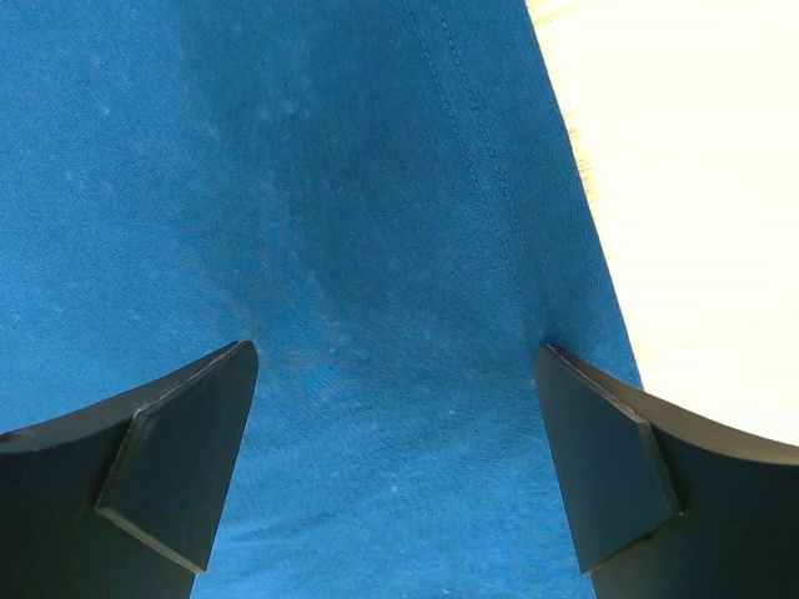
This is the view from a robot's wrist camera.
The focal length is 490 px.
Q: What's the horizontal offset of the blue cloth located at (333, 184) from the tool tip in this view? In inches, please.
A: Left 0.7 in.
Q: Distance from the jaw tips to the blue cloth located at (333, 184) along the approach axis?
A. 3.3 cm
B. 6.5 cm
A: A
